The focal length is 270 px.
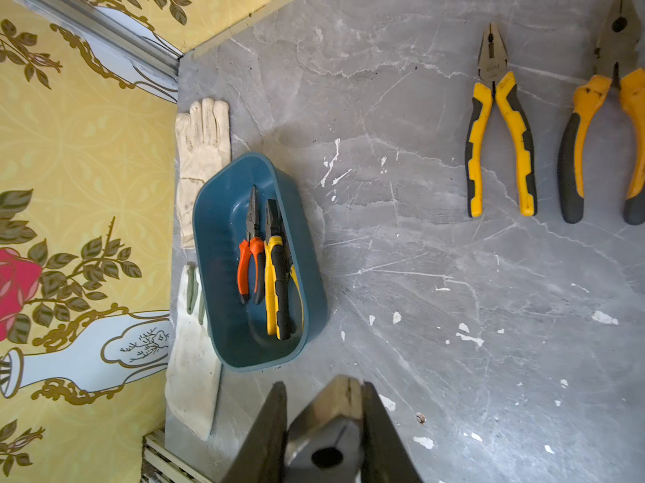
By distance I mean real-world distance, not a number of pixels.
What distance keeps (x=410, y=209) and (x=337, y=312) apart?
144 millimetres

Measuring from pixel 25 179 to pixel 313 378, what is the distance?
500mm

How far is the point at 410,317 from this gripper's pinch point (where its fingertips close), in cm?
22.4

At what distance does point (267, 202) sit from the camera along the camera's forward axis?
0.37 m

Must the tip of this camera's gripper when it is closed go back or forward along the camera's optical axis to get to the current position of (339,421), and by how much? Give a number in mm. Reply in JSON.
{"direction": "back", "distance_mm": 22}

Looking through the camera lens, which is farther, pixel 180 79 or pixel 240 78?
pixel 180 79

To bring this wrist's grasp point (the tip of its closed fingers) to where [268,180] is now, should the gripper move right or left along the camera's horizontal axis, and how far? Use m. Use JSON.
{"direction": "left", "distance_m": 0.075}

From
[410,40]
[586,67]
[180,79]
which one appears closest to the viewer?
[586,67]

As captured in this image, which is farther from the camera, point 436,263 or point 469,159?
point 436,263

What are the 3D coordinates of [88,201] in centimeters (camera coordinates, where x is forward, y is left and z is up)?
(45.9, 40.2, 6.3)

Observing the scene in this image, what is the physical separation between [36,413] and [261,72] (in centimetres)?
60.3

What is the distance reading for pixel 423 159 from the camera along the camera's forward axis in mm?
298

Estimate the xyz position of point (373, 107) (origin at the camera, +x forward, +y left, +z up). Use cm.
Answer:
(33.0, -6.1, 15.1)

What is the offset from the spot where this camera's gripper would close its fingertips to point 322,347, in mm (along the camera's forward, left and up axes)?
(251, -2, -75)

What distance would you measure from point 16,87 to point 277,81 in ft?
1.24

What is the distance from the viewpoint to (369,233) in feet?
1.06

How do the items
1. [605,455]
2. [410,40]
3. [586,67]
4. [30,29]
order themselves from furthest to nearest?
[30,29], [410,40], [586,67], [605,455]

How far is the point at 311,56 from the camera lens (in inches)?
14.98

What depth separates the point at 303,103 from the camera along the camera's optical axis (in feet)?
1.25

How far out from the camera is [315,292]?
0.32m

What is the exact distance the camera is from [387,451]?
0.07 meters

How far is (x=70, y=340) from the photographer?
1.442ft

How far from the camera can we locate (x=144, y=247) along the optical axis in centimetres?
53.3

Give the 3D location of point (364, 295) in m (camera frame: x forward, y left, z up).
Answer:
(0.322, -0.050, -0.060)

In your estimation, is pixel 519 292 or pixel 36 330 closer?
pixel 519 292

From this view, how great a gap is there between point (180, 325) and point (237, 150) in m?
0.31

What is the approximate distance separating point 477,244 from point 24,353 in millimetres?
629
